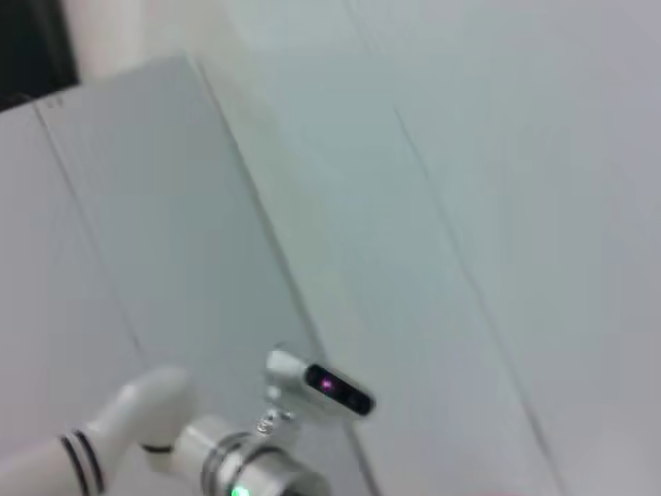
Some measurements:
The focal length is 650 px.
Let me know the depth of the spot at pixel column 618, row 220. (in centimetres) No need to be exact. Say it as you would aloud.

fifty centimetres

Depth estimate for the spot at pixel column 141, row 183, please. (in centimetres) No need to be exact. Say it as you would aloud.

one hundred forty-four centimetres

Can you tell how far the spot at pixel column 1, row 65 is from the camera? (in centimetres) No need to be exact. Say it as you would aloud.

three hundred seventy-three centimetres

Depth of the spot at pixel column 329, row 157 from the viewer? (in centimetres) No need to be exact. Say it as you would aloud.

ninety-seven centimetres

Need the closer of the spot at pixel column 68, row 210 and the spot at pixel column 564, row 148 to the camera.

the spot at pixel column 564, row 148

Say the depth of the spot at pixel column 3, row 187. (in centimetres) No need to be exact. Say it as you would aloud.

one hundred forty centimetres

Measure how far the spot at pixel column 618, row 220 and the spot at pixel column 1, row 65 are from each other. (in centimetres) No need to be exact. Say it as you would aloud.

three hundred ninety-six centimetres

